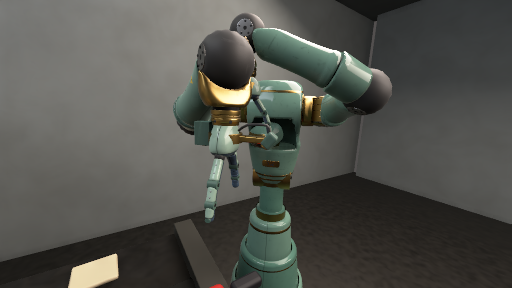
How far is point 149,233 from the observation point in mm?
1834

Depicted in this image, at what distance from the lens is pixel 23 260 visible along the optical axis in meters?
1.469

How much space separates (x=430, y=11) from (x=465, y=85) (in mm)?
1143

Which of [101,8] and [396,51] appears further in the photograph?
[396,51]

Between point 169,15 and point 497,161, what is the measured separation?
153.93 inches

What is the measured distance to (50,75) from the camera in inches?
56.07

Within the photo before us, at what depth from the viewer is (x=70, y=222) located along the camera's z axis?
1.632 m

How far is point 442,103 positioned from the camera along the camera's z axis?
266.6 centimetres

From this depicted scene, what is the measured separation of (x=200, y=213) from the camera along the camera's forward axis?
221.1 centimetres

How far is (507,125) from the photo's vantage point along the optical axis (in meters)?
2.223

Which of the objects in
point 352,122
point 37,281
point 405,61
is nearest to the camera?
point 37,281

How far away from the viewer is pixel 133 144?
5.853 feet

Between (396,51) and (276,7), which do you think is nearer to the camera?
(276,7)

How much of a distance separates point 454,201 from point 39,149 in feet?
14.778

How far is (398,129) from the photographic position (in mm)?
3118

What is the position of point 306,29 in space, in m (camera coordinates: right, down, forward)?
(0.689, -1.562, 2.667)

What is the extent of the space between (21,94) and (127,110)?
0.620 metres

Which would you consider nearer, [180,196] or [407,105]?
[180,196]

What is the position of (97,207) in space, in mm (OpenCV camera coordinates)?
(-1392, 558, 1716)

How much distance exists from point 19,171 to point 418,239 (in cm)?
342.0

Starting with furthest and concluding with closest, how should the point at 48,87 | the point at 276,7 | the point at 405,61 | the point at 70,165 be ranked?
the point at 405,61 > the point at 276,7 > the point at 70,165 > the point at 48,87

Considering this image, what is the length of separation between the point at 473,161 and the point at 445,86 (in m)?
1.026

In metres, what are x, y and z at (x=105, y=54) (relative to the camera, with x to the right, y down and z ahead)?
(-1.210, -0.719, 1.571)
